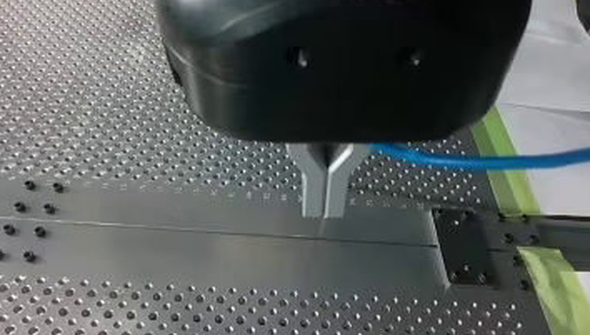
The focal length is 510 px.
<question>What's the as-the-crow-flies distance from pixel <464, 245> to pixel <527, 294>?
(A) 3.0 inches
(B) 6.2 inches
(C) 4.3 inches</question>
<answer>A</answer>
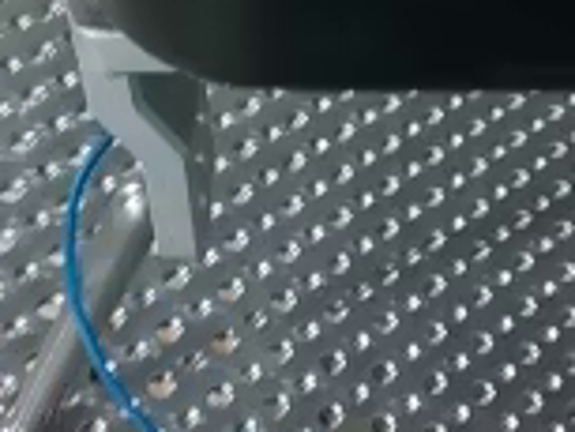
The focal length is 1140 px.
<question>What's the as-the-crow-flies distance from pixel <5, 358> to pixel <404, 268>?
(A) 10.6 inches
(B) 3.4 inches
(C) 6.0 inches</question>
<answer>C</answer>
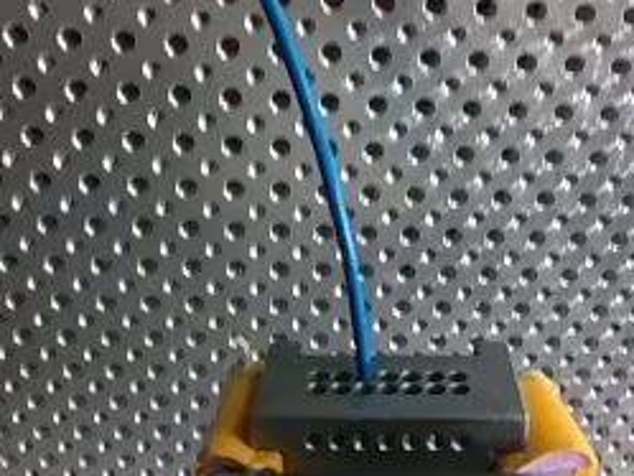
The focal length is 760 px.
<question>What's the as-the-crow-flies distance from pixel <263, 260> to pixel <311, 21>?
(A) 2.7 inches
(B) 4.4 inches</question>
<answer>B</answer>
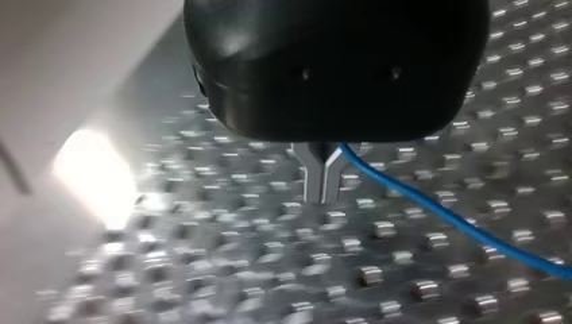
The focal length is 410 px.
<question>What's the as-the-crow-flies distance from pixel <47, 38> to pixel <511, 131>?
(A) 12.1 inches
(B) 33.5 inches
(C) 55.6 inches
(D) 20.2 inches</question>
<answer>A</answer>
